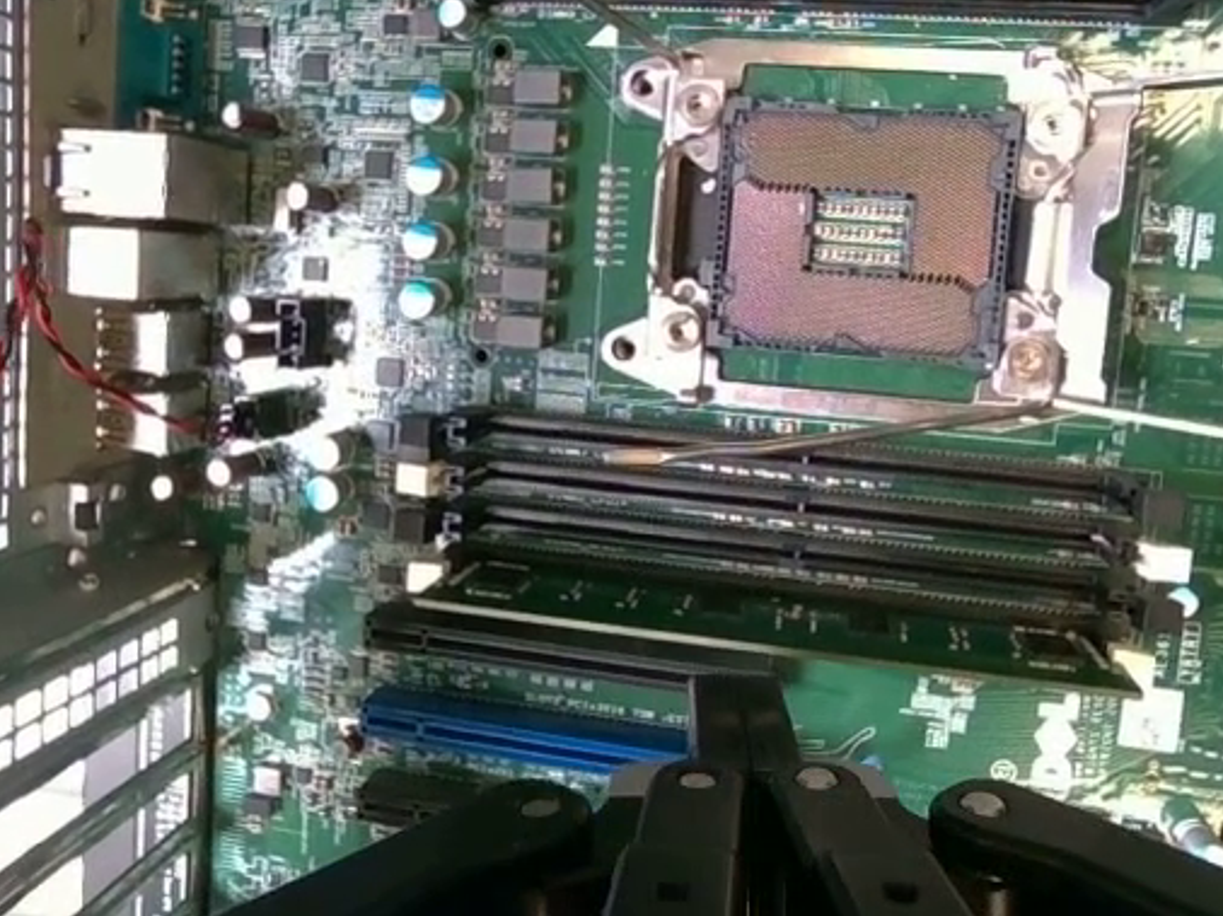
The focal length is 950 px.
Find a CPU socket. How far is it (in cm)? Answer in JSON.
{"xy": [815, 225], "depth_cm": 19.9}
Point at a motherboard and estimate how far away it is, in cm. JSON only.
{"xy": [987, 124], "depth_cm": 19.1}
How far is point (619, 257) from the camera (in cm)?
20.7
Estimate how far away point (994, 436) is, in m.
0.197
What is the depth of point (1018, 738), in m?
0.202
